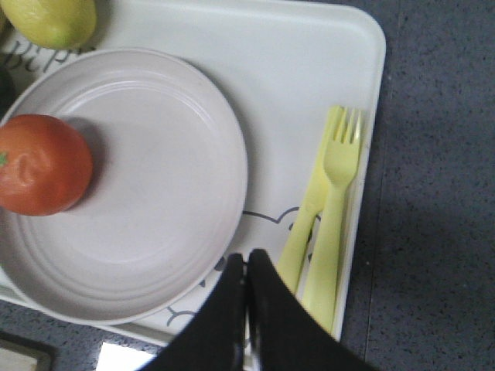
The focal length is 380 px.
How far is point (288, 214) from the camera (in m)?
0.27
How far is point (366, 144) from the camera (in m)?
0.27
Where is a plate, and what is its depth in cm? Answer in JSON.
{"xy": [148, 194], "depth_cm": 28.9}
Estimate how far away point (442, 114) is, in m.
0.28
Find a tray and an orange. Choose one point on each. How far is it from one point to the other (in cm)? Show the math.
Tray: at (278, 69), depth ~ 29.8 cm
Orange: at (42, 164), depth ~ 24.5 cm
Difference in the image plane ~ 17.3 cm
Depth difference = 29.8 - 24.5 = 5.3 cm
Total distance = sqrt(difference in the image plane**2 + depth difference**2) = sqrt(17.3**2 + 5.3**2) = 18.1 cm
